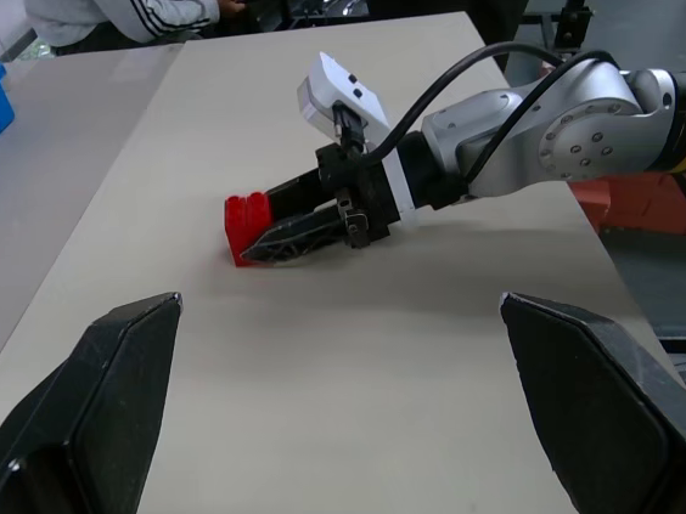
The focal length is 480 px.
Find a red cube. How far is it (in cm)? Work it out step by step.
Position in the image: (247, 224)
Opposite edges: (225, 232), (268, 226)
Size in pixels = √((268 - 225)² + (232 - 226)²) = 43 px
Physical size ≈ 2.8 cm
Distance from the camera = focal length · physical size / size in pixels = 480 · 2.8 / 43 = 31.3 cm
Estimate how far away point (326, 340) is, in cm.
27.9
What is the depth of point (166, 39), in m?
1.12
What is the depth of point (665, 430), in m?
0.06
